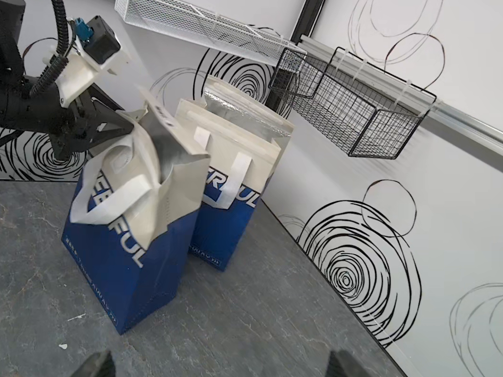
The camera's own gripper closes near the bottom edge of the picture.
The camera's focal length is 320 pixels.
Determine how far the end effector tips are from the white handle near 114,205. Give it in cm. Number only.
32.6
